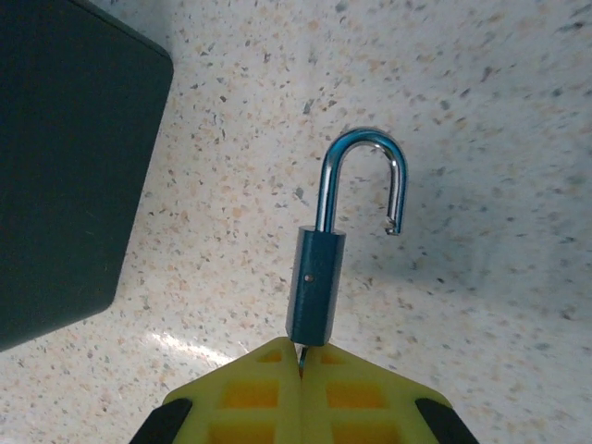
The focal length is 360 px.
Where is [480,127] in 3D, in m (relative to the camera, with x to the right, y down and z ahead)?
(0.061, -0.033, 0.120)

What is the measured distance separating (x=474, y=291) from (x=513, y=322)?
16 millimetres

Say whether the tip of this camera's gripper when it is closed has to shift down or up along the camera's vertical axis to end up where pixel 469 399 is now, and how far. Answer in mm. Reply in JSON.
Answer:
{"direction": "down", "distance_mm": 27}

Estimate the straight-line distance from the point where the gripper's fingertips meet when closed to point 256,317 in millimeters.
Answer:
57

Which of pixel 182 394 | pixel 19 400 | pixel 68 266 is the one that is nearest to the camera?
pixel 182 394

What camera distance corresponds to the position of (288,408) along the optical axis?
6.1cm

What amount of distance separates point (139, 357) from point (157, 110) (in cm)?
11.0

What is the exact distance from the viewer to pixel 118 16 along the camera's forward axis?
0.499 ft

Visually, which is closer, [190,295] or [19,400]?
[190,295]

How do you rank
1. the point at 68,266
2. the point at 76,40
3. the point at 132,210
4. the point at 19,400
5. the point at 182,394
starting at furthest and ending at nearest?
the point at 19,400 → the point at 132,210 → the point at 68,266 → the point at 76,40 → the point at 182,394

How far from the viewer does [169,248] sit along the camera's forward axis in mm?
156

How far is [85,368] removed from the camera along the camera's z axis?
17.4 cm

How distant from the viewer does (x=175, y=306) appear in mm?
158

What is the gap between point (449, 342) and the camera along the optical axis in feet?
0.421

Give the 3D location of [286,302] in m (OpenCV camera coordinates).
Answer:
(-0.004, 0.031, 0.143)

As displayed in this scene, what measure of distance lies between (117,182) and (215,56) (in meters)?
0.062

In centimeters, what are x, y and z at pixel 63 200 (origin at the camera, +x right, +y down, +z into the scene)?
(-7.6, -0.8, 11.7)

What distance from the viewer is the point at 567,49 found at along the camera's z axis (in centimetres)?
11.1

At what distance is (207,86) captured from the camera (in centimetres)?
14.4

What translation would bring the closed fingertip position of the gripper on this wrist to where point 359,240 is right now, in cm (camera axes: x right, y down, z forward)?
(2.1, -2.9, 4.1)

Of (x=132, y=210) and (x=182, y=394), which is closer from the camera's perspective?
(x=182, y=394)

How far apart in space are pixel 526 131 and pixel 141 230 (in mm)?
152

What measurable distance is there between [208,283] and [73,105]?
0.264 ft

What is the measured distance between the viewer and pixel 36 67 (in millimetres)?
96

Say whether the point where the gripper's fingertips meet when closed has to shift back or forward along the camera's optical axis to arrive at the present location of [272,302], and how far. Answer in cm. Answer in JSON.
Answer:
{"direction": "forward", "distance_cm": 5.2}

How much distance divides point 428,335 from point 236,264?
0.256 feet
